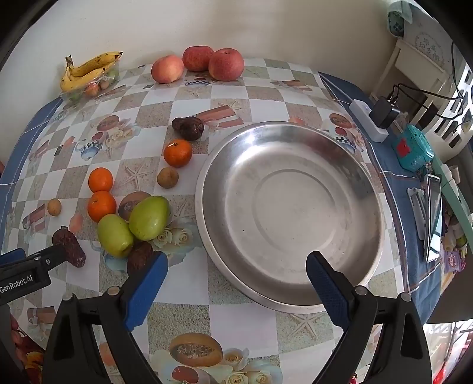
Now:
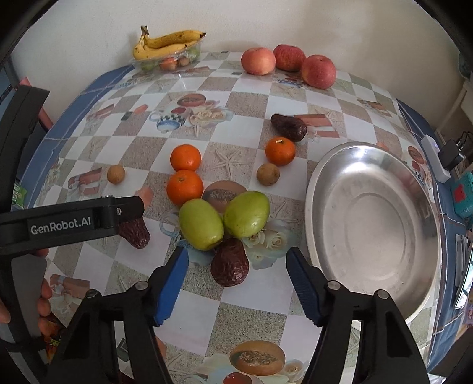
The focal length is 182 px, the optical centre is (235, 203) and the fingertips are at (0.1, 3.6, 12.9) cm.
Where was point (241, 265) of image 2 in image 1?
[145, 265]
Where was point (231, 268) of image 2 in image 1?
[137, 269]
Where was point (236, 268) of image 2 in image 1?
[141, 267]
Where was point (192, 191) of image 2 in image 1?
[105, 208]
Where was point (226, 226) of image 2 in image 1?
[132, 233]
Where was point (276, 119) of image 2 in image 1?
[175, 123]
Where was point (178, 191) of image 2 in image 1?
[94, 211]
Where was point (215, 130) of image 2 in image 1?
[125, 148]
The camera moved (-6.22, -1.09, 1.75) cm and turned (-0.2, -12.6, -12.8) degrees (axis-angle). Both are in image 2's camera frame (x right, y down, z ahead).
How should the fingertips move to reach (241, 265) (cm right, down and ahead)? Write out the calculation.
Same point in image 1: (145, 265)
Lens distortion: too large to triangulate
Depth by eye ≈ 13.9 cm
Right of the camera ≈ 0.5 cm
Down from the camera ≈ 5.0 cm
From the fingertips = (right, down, depth) - fingertips = (0.5, 5.0, 13.9) - (0.1, 3.6, 12.9) = (0.4, 1.4, 1.0) cm
Would the fingertips close on that exact spot? maybe
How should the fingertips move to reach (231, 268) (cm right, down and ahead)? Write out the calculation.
Same point in image 1: (137, 269)
Lens distortion: too large to triangulate
Depth by eye ≈ 13.7 cm
Right of the camera ≈ -0.3 cm
Down from the camera ≈ 5.2 cm
From the fingertips = (right, down, depth) - fingertips = (-0.3, 5.2, 13.7) - (0.1, 3.6, 12.9) = (-0.4, 1.6, 0.8) cm
Would the fingertips close on that exact spot? maybe
